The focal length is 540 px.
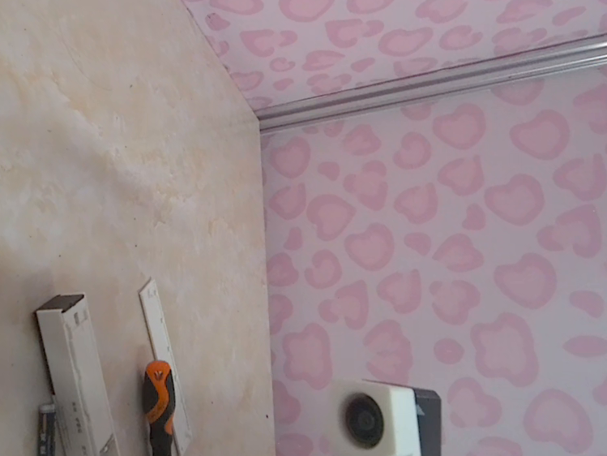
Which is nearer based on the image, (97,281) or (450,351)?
(97,281)

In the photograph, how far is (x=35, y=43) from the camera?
33.0 centimetres

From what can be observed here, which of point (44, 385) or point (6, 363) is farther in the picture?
point (44, 385)

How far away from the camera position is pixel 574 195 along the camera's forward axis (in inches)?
34.58

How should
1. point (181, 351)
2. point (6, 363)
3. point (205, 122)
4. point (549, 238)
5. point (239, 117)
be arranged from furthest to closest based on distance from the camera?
point (549, 238) > point (239, 117) > point (205, 122) > point (181, 351) > point (6, 363)

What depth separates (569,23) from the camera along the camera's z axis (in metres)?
0.855

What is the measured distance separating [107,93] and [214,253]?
259mm

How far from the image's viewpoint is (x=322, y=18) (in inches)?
29.85

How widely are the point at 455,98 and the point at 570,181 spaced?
0.191 metres

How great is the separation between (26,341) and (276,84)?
0.672m

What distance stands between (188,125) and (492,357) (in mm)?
525

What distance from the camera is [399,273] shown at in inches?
35.26

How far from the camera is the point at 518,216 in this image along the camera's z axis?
884 millimetres

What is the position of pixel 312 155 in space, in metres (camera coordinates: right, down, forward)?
(0.005, -0.119, 0.963)

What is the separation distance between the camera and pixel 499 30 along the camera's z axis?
0.843 metres

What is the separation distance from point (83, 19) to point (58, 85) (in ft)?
0.238

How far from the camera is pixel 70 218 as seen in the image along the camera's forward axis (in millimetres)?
353

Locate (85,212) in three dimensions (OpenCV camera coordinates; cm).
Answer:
(-16.1, -1.0, 37.4)

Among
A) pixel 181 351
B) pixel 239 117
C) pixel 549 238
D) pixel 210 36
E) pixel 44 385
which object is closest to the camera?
pixel 44 385

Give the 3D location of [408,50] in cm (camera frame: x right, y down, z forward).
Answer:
(14.5, -25.0, 86.1)

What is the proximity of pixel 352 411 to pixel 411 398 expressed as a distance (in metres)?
0.026

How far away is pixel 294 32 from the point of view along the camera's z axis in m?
0.778

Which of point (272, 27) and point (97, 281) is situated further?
point (272, 27)
